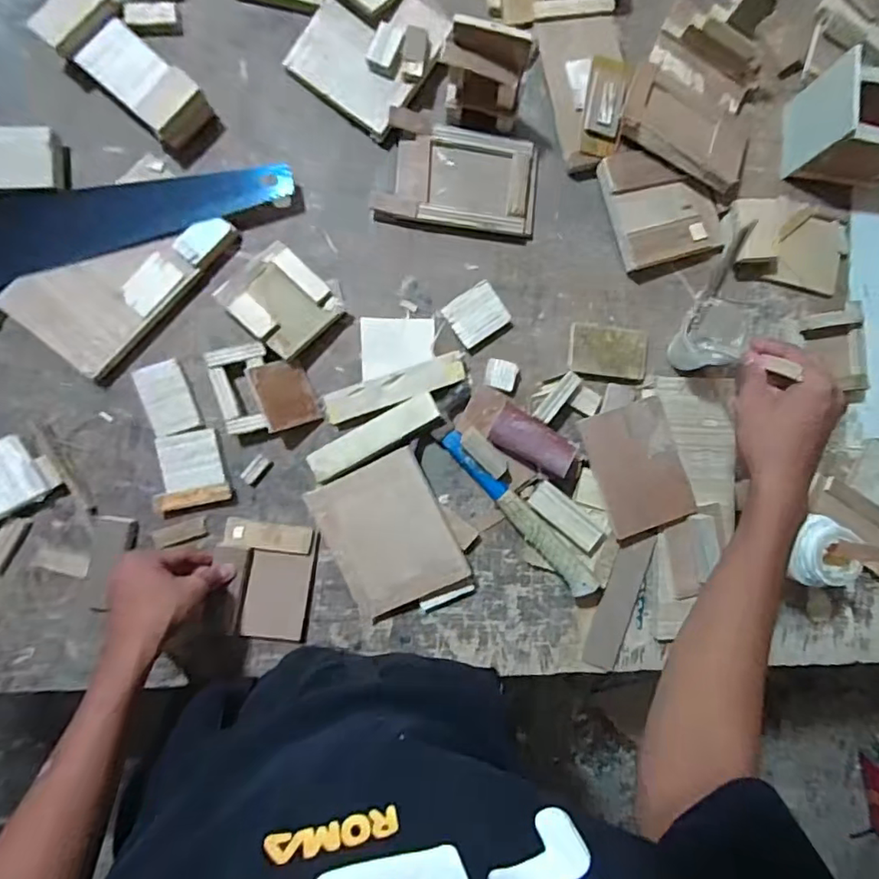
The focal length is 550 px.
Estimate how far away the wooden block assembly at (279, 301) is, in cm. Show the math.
Opposite edges: (245, 263), (318, 338)
Actual size ≈ 11.3 cm
Size in the image = sqrt((318 - 245)^2 + (338 - 263)^2) = 105 px
Depth = focal length * actual size / size in the image = 550 * 11.3 / 105 = 59.2 cm
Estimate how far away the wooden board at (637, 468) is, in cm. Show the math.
Opposite edges: (616, 408), (659, 528)
Actual size ≈ 15.0 cm
Size in the image = sqrt((659 - 616)^2 + (528 - 408)^2) = 127 px
Depth = focal length * actual size / size in the image = 550 * 15.0 / 127 = 65.0 cm
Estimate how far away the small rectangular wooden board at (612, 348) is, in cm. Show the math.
Opposite edges: (568, 352), (647, 352)
Actual size ≈ 9.6 cm
Size in the image = 647 - 568 = 79 px
Depth = focal length * actual size / size in the image = 550 * 9.6 / 79 = 66.8 cm
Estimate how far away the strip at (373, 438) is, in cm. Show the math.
Opposite edges: (312, 471), (436, 404)
Actual size ≈ 15.6 cm
Size in the image = sqrt((436 - 312)^2 + (471 - 404)^2) = 141 px
Depth = focal length * actual size / size in the image = 550 * 15.6 / 141 = 60.9 cm
